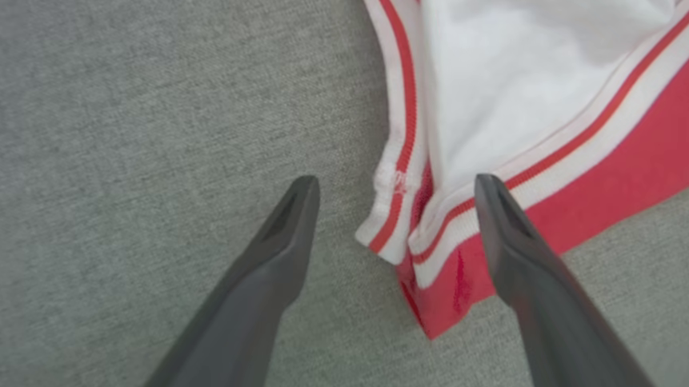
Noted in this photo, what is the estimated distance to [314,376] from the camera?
0.439ft

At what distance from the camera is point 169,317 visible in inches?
5.00

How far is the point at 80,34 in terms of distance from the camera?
0.392 ft

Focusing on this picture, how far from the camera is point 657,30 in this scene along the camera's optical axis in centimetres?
12.0

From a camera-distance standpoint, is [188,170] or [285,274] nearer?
[285,274]

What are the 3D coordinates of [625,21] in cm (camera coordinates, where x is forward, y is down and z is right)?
(11.5, -5.7, 9.3)

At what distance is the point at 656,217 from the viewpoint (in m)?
0.14

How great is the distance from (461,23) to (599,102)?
5.9cm

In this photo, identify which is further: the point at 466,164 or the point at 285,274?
the point at 466,164

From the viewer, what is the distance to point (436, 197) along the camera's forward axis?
123 millimetres

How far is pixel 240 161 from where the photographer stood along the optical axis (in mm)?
124

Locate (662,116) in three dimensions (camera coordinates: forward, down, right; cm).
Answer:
(13.2, -2.9, 12.0)

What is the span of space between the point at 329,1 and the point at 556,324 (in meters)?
0.11

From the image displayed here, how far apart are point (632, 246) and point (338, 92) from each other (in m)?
0.12

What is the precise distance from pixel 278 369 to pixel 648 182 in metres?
0.15

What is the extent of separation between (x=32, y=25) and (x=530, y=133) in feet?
0.52

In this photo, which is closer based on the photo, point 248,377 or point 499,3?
point 248,377

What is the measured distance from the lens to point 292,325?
13.1cm

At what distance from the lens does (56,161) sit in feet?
0.40

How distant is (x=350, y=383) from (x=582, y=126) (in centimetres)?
11.7

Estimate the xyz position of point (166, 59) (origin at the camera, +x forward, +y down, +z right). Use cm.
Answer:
(12.1, -4.1, -5.4)
